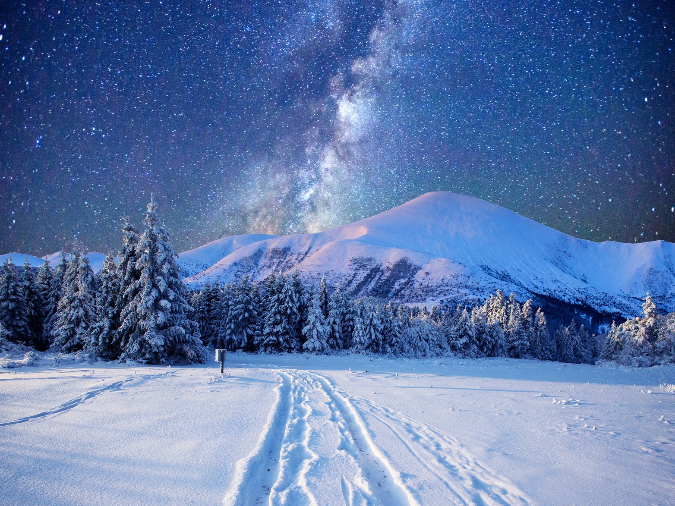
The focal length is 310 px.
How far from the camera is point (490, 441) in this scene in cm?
611

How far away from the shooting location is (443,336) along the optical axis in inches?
1905

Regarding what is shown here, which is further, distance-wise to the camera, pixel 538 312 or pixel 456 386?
pixel 538 312

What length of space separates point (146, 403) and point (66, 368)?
11.8 meters

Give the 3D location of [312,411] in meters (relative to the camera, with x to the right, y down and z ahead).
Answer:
(-0.63, 4.06, 7.84)

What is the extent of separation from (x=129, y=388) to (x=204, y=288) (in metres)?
35.0

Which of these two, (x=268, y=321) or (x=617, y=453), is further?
(x=268, y=321)

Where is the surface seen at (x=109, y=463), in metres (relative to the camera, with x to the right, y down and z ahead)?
(-3.19, 2.96, 4.28)

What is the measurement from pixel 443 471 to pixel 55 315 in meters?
34.8

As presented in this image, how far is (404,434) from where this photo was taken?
629 cm

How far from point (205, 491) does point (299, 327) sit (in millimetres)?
35724

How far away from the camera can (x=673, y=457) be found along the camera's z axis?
5.56 m

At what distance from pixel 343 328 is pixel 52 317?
30.6m

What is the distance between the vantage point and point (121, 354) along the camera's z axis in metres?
21.3

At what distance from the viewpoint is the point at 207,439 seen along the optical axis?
5423 mm

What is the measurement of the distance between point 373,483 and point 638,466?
4.50 m

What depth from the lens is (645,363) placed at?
31.0 meters

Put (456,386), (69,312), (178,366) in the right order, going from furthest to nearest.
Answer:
(69,312)
(178,366)
(456,386)

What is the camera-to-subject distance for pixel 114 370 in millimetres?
14675

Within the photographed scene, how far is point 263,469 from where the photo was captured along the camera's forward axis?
443cm

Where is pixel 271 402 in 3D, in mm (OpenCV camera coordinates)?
(-1833, 4169, 8520)

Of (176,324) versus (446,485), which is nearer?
(446,485)

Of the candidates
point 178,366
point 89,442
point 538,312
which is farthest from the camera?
point 538,312
